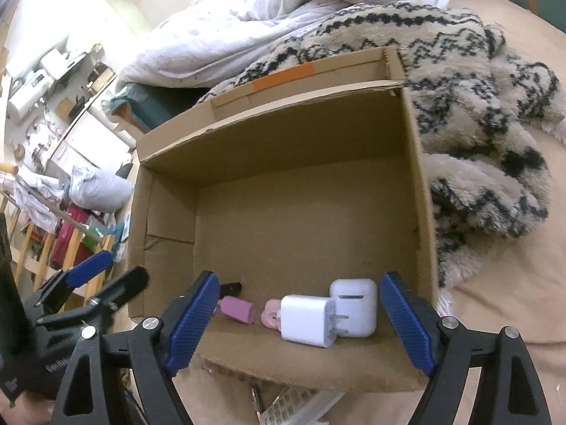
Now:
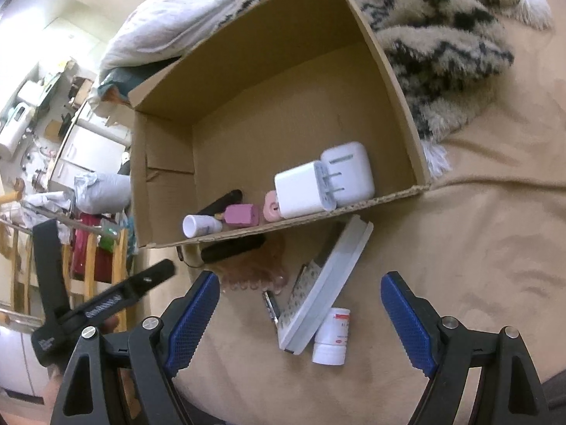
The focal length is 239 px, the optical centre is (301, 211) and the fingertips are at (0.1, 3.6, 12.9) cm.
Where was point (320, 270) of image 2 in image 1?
[310, 397]
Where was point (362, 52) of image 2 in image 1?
[400, 172]
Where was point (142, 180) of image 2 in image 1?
[140, 248]
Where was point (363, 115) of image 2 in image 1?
[383, 249]
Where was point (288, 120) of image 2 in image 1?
[304, 227]
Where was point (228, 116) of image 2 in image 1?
[240, 195]
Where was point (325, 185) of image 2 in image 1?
[330, 323]
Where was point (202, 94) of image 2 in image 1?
[217, 167]
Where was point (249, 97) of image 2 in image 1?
[267, 182]
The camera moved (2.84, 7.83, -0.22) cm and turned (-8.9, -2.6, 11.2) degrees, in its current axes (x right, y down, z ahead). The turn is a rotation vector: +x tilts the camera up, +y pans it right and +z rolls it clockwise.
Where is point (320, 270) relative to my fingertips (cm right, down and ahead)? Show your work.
Same point in image 1: (310, 397)
Lens distortion: too large to triangulate
Depth ≈ 17.4 cm
Right of the camera = (x − centre x) × depth / focal length = (320 − 301) × 17.4 / 239 = 1.4 cm
Down from the camera = (y − centre y) × depth / focal length = (270 − 211) × 17.4 / 239 = 4.3 cm
Offset = (right, down, depth) − fingertips = (1.4, 4.3, 17.4) − (0.1, 3.6, 12.9) = (1.3, 0.7, 4.5) cm
Between the fingers? no
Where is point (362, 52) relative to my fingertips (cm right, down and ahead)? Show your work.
Same point in image 1: (400, 172)
Lens distortion: too large to triangulate
Depth ≈ 20.9 cm
Right of the camera ≈ 6.5 cm
Down from the camera ≈ -17.1 cm
Offset = (right, down, depth) − fingertips = (6.5, -17.1, 20.9) − (0.1, 3.6, 12.9) = (6.4, -20.7, 8.0) cm
Between the fingers? no
